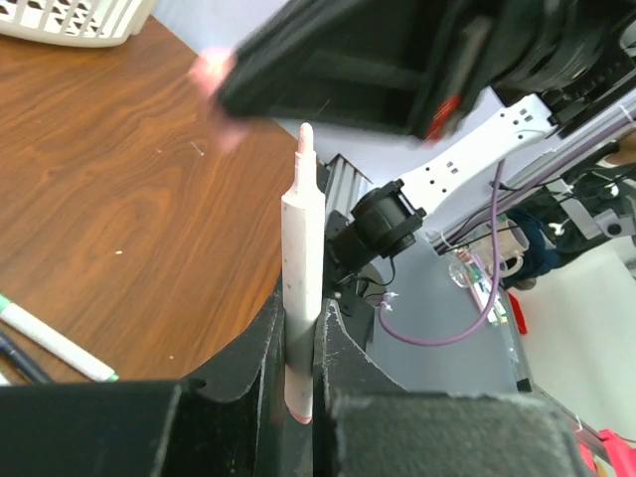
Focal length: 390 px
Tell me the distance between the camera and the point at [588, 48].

20.3cm

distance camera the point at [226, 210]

49.7cm

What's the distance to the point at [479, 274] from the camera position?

89.8cm

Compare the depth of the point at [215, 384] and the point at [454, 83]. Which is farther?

the point at [454, 83]

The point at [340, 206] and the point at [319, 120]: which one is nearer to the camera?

the point at [319, 120]

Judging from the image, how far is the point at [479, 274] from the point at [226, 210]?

64.2cm

